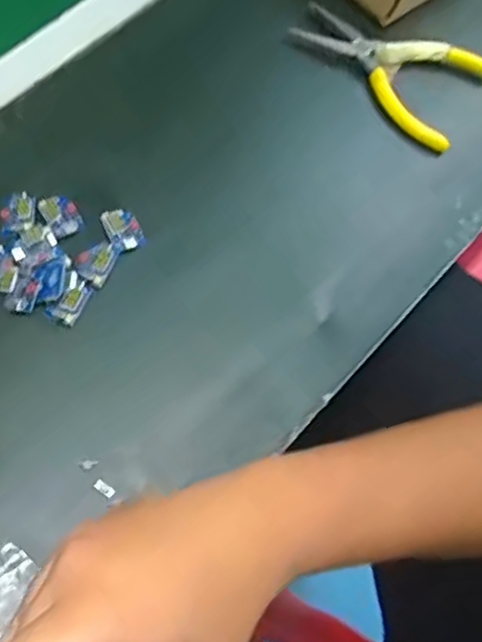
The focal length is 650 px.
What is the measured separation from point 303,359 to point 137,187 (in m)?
0.170

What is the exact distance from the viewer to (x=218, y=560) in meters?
0.277

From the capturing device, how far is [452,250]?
0.475 metres

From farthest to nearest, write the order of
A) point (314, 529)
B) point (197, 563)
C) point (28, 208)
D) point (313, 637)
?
point (313, 637) → point (28, 208) → point (314, 529) → point (197, 563)

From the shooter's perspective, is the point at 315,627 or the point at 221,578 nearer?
the point at 221,578

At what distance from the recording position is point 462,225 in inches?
18.98

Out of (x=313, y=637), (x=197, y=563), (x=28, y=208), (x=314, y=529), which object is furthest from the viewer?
(x=313, y=637)

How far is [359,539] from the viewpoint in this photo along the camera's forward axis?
1.011ft

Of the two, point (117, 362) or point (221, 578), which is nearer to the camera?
point (221, 578)

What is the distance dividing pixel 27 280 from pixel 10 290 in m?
0.013

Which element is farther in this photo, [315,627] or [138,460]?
[315,627]

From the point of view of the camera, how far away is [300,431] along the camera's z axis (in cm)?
39.8

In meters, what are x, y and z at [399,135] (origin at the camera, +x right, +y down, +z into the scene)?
(0.118, -0.140, 0.519)

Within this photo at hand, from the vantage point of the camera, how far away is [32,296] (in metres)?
0.392

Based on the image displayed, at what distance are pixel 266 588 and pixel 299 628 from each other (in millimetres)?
590

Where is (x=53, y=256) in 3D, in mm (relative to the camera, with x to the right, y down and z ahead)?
(-123, -42, 414)

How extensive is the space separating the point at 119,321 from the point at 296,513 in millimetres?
204

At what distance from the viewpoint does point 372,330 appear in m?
0.434

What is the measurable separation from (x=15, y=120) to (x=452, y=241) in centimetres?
32.0

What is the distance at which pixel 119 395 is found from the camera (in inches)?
17.80

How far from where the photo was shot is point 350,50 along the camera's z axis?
52.4cm

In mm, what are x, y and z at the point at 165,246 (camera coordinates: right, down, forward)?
(-54, -52, 455)

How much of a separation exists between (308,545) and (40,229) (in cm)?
25.6
